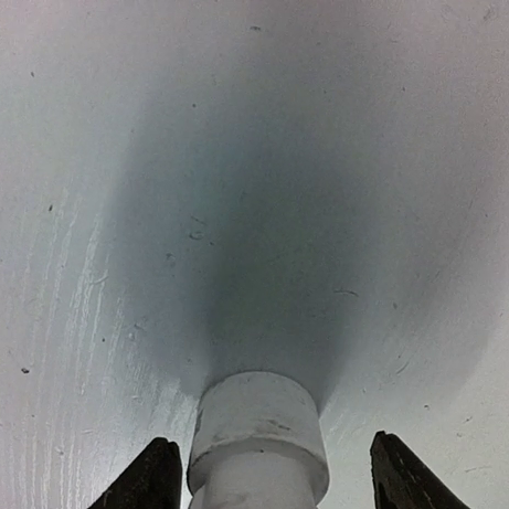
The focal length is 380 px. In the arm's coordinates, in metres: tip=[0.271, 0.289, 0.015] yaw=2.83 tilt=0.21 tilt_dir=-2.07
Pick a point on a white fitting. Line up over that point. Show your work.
White fitting: at (257, 466)
Spot straight below the gripper: (281, 455)
Offset right in the picture ~ -0.007 m
Offset up in the picture ~ 0.008 m (measured parallel to the ground, though from here the point appears below the landing spot)
Picture right, in the arm's axes = (cos(yaw), sin(yaw)) = (cos(2.83), sin(2.83)) = (-0.952, 0.307)
Picture up, in the arm's axes = (-sin(yaw), cos(yaw)) = (-0.307, -0.952)
Move = offset right * picture right + offset up * picture up = -0.007 * (-0.952, 0.307) + 0.008 * (-0.307, -0.952) = (0.004, -0.010) m
Goal = tip + move = (0.271, 0.289) + (0.004, -0.010) = (0.275, 0.279) m
Length of the move = sqrt(0.004**2 + (-0.010)**2) = 0.011 m
Lined up before moving (within 0.02 m)? 0.011 < 0.02, so yes
